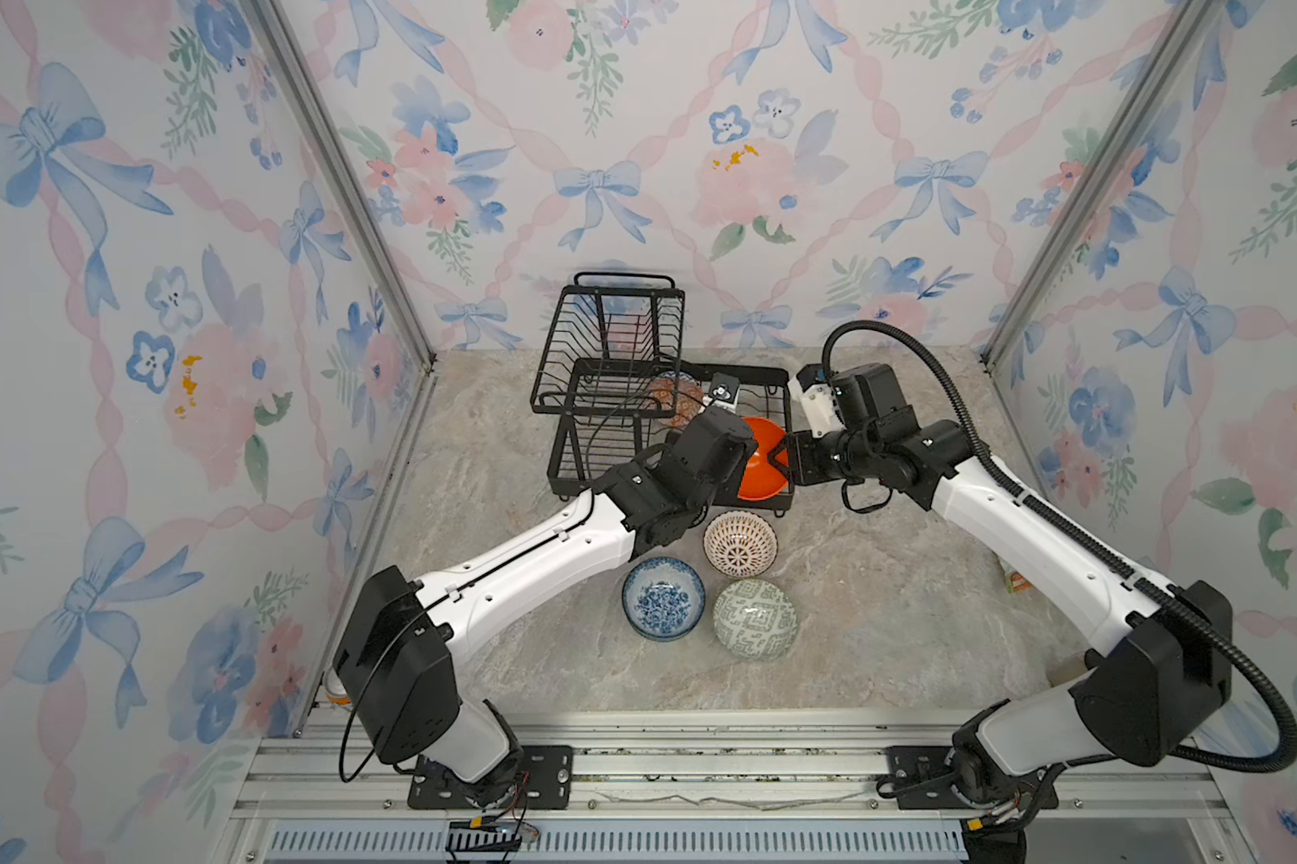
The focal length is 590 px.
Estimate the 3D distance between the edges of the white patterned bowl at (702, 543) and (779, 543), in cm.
11.9
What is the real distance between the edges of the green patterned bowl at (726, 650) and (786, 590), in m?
0.121
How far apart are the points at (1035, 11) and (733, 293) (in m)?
0.600
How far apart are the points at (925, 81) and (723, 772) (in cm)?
99.7
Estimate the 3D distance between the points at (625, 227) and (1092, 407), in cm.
84.4
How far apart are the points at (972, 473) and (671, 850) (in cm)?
56.6
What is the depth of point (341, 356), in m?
0.977
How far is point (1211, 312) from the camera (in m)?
0.770
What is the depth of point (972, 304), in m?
1.175
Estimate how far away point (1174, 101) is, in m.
0.828
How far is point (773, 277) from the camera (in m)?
1.128
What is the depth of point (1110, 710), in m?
0.451
